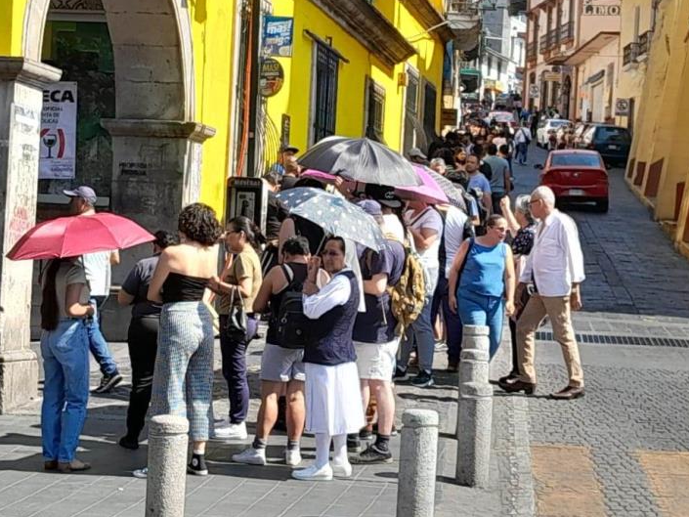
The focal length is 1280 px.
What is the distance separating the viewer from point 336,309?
7.83 metres

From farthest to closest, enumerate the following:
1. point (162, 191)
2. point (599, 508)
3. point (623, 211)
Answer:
point (623, 211) → point (162, 191) → point (599, 508)

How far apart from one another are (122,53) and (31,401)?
447 centimetres

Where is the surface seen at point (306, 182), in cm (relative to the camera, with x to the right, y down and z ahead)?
(-32, -63, 1065)

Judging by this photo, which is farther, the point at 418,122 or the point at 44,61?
the point at 418,122

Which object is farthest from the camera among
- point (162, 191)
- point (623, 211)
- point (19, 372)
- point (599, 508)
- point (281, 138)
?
point (623, 211)

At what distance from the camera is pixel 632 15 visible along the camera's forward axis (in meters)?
51.5

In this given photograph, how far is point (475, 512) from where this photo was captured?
743 centimetres

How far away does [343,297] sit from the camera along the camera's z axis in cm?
779

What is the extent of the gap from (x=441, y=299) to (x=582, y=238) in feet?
45.7

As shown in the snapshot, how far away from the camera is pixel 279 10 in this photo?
1676cm

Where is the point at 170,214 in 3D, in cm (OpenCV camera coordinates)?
(-183, -46, 1349)

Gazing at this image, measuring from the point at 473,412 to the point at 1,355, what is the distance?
3771 mm

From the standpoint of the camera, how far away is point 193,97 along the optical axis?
1339 centimetres

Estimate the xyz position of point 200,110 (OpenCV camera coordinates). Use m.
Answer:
(-1.57, -1.61, 13.97)

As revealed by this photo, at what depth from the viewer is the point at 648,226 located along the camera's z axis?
28.2 m

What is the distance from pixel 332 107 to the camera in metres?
21.3

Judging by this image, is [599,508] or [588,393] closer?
[599,508]

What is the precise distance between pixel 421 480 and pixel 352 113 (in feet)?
57.3

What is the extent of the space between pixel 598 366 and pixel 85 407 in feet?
21.4

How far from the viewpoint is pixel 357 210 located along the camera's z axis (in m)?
8.22

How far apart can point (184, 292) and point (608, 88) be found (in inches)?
2049

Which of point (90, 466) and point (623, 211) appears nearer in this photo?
point (90, 466)
